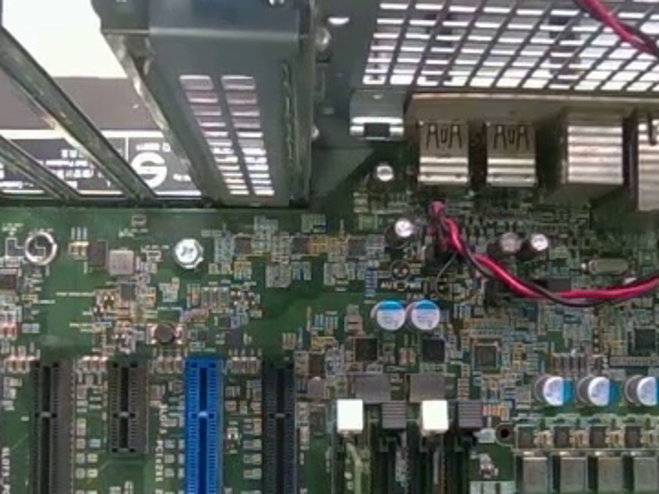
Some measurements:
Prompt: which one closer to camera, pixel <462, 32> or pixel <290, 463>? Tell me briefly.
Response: Pixel <462, 32>.

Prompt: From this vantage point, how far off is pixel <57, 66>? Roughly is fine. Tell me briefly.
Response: About 11 cm.

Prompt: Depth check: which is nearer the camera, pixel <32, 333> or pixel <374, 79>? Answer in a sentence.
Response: It looks like pixel <374, 79> is nearer.

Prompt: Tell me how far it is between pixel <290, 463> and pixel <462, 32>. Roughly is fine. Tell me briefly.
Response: Close to 12 cm.

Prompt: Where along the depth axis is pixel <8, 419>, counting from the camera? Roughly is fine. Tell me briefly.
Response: Close to 19 cm.

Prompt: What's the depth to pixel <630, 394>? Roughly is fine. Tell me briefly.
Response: Looks like 20 cm.

